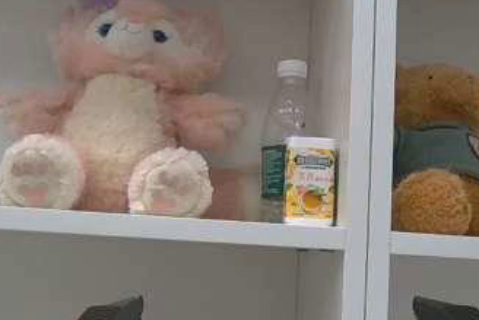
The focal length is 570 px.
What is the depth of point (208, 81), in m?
0.638
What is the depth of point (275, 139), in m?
0.593
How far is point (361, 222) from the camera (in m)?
0.466
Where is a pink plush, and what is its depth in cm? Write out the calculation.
Pixel: (110, 142)
Endpoints: (0, 97), (232, 101)
Apparent span = sqrt((232 - 0)^2 + (101 - 97)^2) = 232 px
True span ≈ 23.2 cm
Distance = focal length * true span / apparent span = 570 * 23.2 / 232 = 57.0 cm
